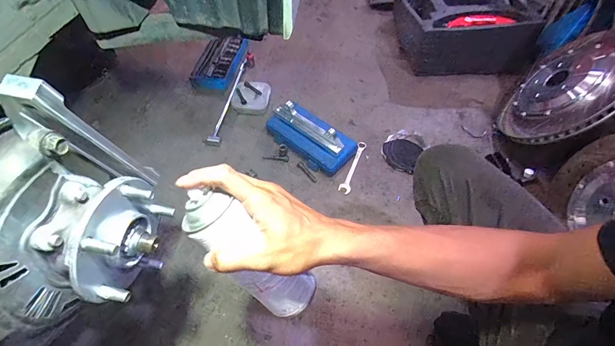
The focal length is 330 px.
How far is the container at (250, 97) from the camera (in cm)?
105.1
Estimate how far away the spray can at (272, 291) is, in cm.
33.2
